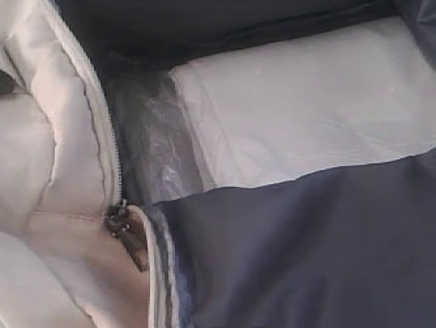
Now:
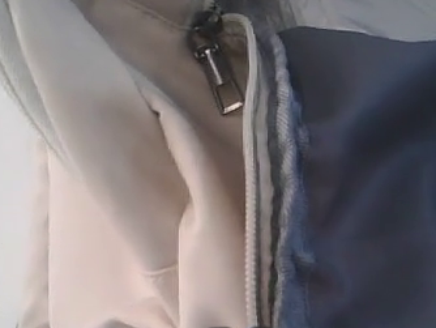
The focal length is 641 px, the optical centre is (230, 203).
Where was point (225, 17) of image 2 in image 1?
[130, 208]
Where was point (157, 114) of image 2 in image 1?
[90, 316]
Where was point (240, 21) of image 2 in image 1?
[140, 214]
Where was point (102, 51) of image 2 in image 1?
[43, 277]
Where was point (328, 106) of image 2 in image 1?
[211, 286]
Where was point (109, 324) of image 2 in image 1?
out of view
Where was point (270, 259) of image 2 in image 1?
out of view
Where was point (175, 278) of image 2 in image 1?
out of view
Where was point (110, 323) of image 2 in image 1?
out of view
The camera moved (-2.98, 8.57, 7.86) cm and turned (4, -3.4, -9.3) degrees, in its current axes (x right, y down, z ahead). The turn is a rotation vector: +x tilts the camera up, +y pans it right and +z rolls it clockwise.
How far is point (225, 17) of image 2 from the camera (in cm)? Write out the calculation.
Match in image 1: (130, 208)
Lens distortion: small
Without the rotation = (130, 208) rotated by (-4, 3.4, 9.3) degrees = (165, 239)
Disparity in y = 239 − 17 = 222 px
Pixels from centre = 239 − 203 = 36 px
Depth = (focal length × move down − pixels from centre × move ahead) ÷ disparity = (641 × 8.57 − 36 × 7.86) ÷ 222 = (5493.37 − 282.96) ÷ 222 = 5210.41 ÷ 222 = 23.5 cm
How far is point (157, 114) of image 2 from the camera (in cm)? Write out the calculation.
Match in image 1: (90, 316)
Lens distortion: small
Without the rotation = (90, 316) rotated by (-4, 3.4, 9.3) degrees = (108, 340)
Disparity in y = 340 − 114 = 226 px
Pixels from centre = 340 − 203 = 137 px
Depth = (focal length × move down − pixels from centre × move ahead) ÷ disparity = (641 × 8.57 − 137 × 7.86) ÷ 226 = (5493.37 − 1076.82) ÷ 226 = 4416.55 ÷ 226 = 19.5 cm
